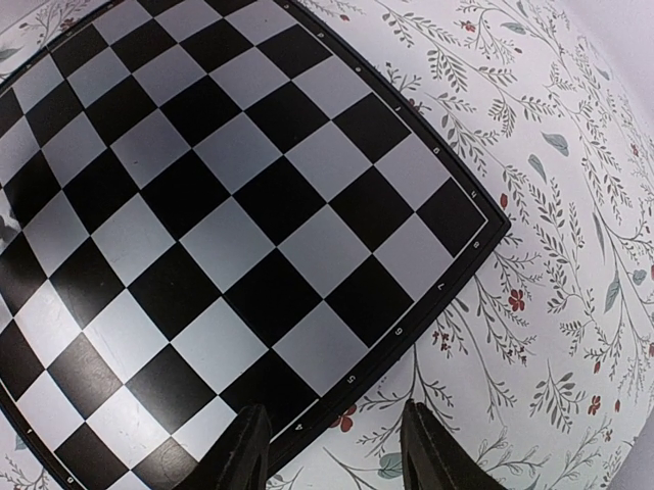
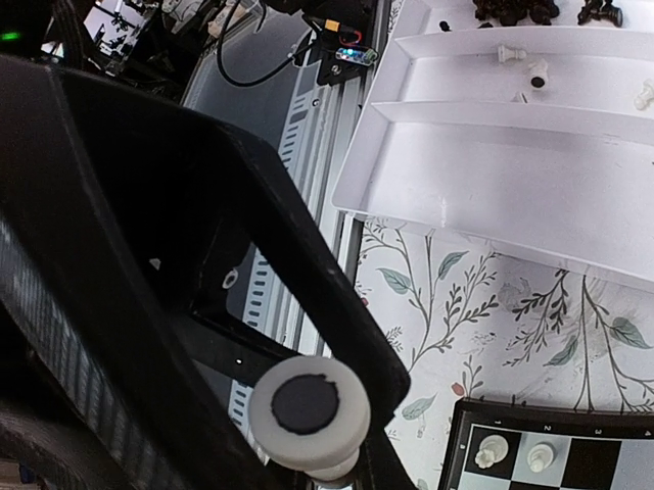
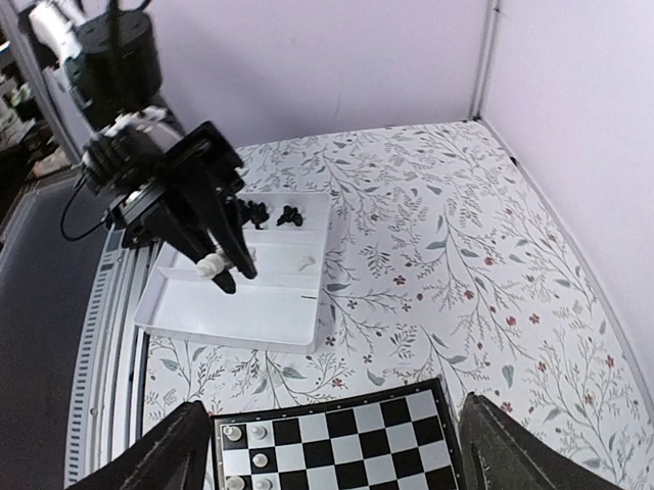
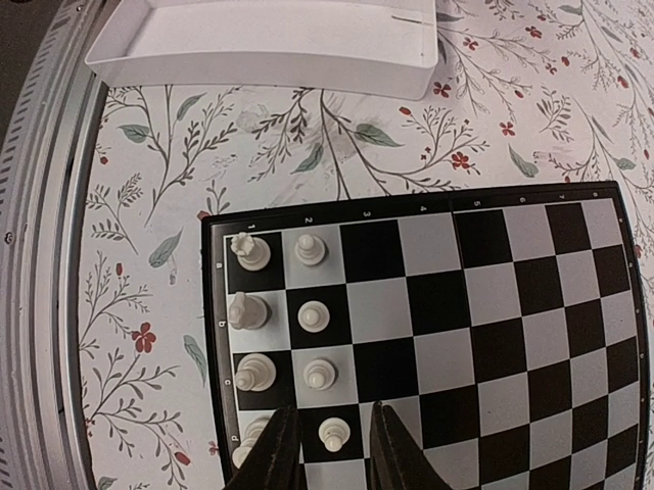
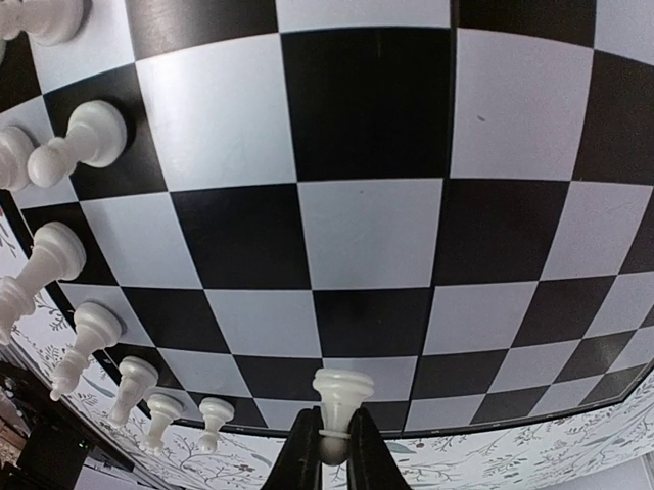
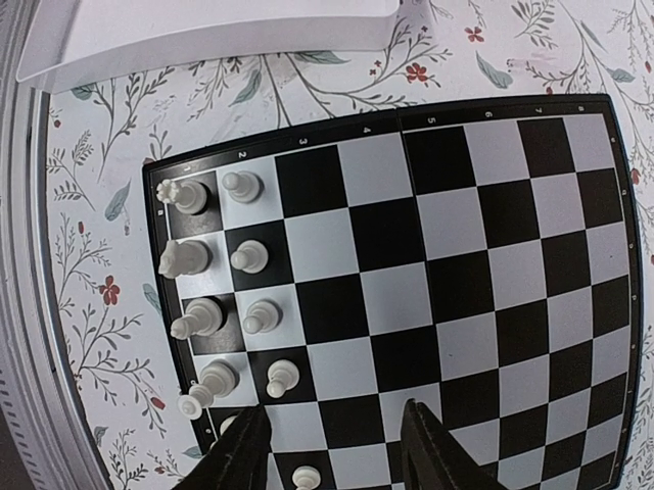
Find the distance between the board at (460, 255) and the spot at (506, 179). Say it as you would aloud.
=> Five centimetres
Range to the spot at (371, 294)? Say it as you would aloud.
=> Sixteen centimetres
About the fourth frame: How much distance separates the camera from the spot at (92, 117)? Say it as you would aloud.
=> Twenty-three centimetres
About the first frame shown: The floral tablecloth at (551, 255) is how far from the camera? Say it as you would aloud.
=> Twenty centimetres
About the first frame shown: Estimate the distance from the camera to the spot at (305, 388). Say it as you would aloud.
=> Fifteen centimetres
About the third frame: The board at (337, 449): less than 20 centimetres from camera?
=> Nope
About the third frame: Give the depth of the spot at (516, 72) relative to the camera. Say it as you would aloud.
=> Sixty centimetres
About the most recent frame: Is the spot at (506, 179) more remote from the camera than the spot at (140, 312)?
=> Nope
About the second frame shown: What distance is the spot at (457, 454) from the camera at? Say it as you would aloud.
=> Eighteen centimetres
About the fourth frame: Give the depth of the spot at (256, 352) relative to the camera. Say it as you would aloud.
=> Seventeen centimetres
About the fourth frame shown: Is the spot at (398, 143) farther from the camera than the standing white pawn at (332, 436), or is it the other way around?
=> The spot at (398, 143)
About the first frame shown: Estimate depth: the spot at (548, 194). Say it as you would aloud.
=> Twenty-one centimetres
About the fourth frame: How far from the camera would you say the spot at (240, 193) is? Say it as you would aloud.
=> Twenty-one centimetres
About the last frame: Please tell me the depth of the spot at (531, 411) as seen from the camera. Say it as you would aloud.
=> Sixteen centimetres
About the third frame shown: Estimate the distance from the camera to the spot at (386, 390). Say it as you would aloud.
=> Thirty-eight centimetres
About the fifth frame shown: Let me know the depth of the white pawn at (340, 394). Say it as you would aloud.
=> Eight centimetres
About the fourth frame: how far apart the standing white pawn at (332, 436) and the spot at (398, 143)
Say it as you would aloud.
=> Seventeen centimetres
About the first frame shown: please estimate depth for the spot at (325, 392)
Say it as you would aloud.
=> Fifteen centimetres
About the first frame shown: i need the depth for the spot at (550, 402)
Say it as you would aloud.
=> Nineteen centimetres
